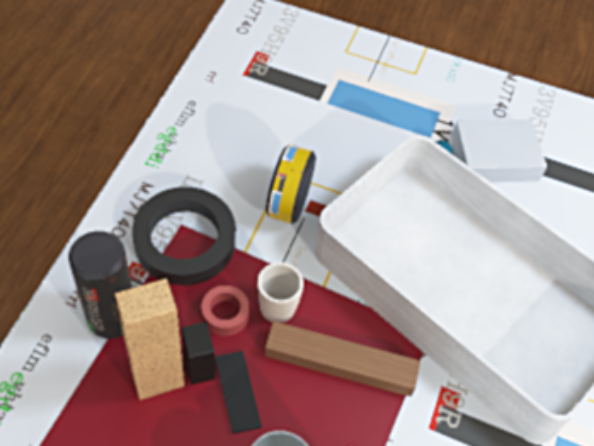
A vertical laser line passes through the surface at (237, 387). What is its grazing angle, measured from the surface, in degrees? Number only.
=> 90
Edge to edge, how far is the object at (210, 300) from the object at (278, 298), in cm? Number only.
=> 1.2
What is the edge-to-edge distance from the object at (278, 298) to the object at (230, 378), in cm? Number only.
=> 4.4
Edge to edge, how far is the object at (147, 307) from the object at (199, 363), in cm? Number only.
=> 0.7
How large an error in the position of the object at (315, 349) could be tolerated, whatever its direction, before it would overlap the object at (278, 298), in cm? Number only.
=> 0.6
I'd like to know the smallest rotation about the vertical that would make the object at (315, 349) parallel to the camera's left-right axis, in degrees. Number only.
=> 14
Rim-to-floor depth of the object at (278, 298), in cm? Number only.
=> 5.3
